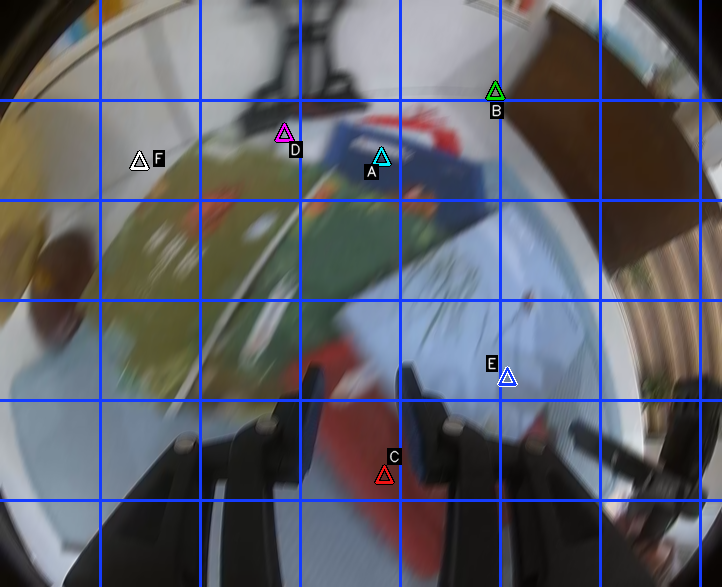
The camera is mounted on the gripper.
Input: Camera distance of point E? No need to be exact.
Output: 20 centimeters
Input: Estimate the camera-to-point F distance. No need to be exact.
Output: 22 centimeters
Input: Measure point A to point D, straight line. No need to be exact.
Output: 11 centimeters
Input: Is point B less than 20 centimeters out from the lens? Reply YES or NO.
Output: NO
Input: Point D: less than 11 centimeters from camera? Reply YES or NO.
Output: NO
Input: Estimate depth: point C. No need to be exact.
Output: 17 centimeters
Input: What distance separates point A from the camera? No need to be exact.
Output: 25 centimeters
